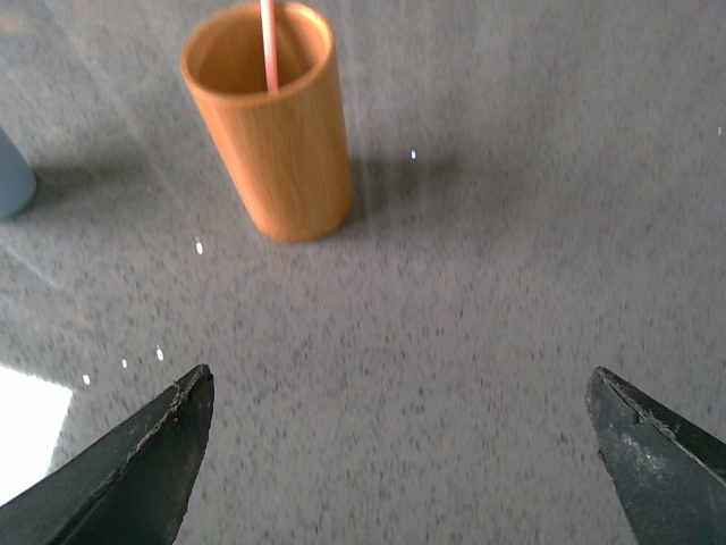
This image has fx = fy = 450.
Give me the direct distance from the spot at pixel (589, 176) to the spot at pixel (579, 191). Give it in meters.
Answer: 0.017 meters
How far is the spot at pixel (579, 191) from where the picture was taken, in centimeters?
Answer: 33.7 centimeters
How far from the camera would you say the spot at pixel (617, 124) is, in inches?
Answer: 14.4 inches
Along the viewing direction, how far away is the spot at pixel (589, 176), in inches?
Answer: 13.5 inches
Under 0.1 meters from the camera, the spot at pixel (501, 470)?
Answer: no
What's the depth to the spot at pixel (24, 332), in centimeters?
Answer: 30.4 centimeters
